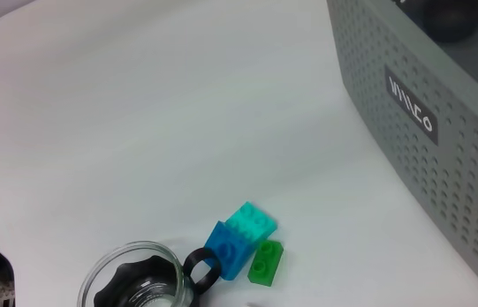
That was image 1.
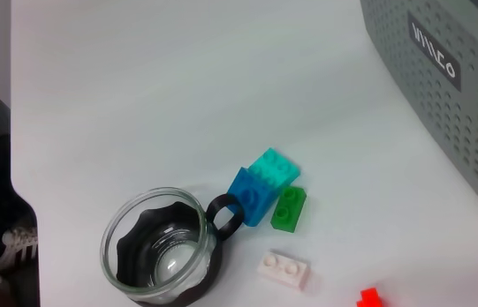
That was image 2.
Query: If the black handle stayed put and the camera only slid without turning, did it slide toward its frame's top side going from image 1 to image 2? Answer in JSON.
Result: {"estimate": "no"}
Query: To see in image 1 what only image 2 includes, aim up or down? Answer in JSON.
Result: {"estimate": "down"}
